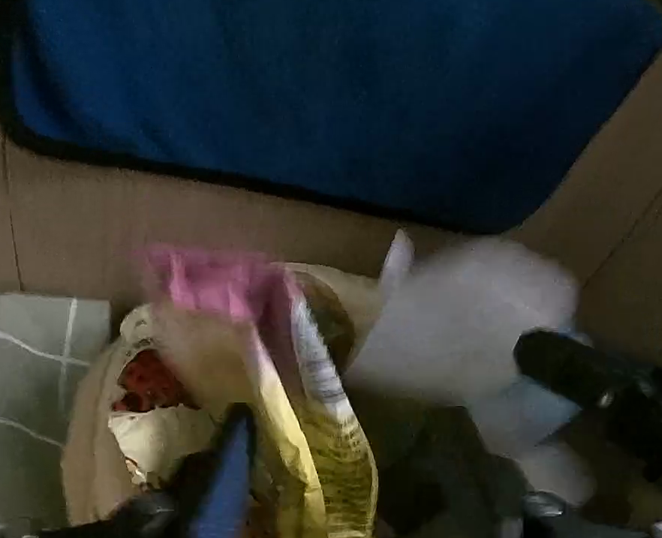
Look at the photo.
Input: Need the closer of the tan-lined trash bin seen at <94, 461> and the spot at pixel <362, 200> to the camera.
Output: The tan-lined trash bin seen at <94, 461>
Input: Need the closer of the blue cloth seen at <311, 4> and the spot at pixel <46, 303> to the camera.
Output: The blue cloth seen at <311, 4>
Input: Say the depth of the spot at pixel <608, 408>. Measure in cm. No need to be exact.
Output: Roughly 13 centimetres
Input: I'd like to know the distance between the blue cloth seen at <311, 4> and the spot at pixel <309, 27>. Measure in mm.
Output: Roughly 10 millimetres
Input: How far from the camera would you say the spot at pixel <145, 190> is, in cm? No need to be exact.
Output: Roughly 21 centimetres
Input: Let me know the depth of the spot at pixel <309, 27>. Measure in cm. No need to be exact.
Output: Roughly 17 centimetres
